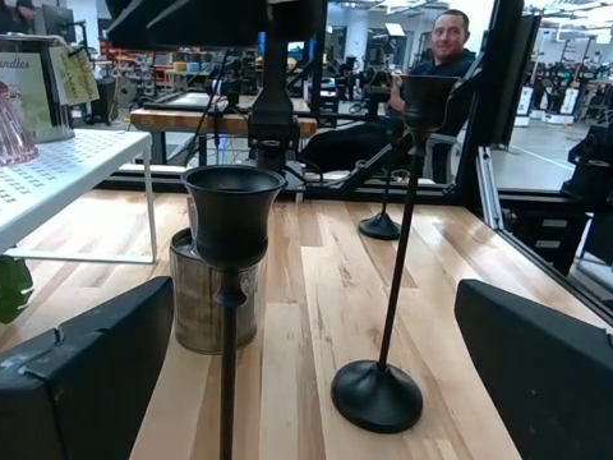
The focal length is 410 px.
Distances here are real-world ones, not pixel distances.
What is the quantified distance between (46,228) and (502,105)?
74.6cm

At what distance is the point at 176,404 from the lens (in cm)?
29.7

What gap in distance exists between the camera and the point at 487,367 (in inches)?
3.77

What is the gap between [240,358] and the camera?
349 millimetres

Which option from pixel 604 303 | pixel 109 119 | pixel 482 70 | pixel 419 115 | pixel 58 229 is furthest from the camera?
pixel 109 119

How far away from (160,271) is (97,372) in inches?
16.97

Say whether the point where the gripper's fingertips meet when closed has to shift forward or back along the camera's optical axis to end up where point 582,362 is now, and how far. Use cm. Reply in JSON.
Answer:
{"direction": "back", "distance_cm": 3.9}

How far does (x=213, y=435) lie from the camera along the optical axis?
0.906 ft

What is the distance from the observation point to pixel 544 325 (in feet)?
0.265

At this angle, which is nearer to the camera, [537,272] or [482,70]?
[537,272]

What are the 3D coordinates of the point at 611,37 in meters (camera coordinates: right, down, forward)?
(2.121, -1.342, 3.002)

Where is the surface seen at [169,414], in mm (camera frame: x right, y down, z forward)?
(-98, 132, 288)

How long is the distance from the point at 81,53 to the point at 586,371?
445 millimetres

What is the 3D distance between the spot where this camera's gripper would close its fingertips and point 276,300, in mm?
333

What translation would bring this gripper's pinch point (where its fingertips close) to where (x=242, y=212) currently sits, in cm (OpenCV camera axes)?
(-2.3, -2.5, 1.3)

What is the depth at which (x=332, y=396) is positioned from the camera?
31.3 centimetres

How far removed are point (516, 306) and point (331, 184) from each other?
0.676m

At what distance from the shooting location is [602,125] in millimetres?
691

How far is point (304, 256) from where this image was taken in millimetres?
538

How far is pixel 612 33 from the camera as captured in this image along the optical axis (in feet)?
9.819

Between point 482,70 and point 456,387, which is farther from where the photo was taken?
point 482,70

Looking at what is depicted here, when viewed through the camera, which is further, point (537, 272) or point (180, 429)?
point (537, 272)

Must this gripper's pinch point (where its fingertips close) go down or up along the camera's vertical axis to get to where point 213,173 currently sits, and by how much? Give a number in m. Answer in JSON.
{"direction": "up", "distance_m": 0.038}

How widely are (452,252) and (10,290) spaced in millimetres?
512

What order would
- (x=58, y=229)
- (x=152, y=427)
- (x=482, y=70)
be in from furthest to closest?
(x=482, y=70), (x=58, y=229), (x=152, y=427)

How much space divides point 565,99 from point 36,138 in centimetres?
369.6

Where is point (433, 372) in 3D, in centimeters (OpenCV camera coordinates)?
(10.6, 12.0, 35.2)
